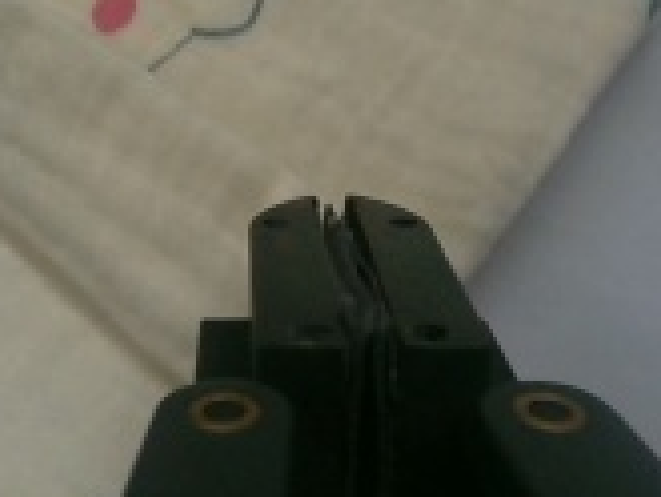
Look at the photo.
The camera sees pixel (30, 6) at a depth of 16 centimeters.
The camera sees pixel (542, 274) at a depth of 13 centimeters.
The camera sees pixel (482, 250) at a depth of 12 centimeters.
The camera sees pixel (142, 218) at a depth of 14 centimeters.
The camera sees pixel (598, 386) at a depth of 12 centimeters.
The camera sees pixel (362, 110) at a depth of 14 centimeters.
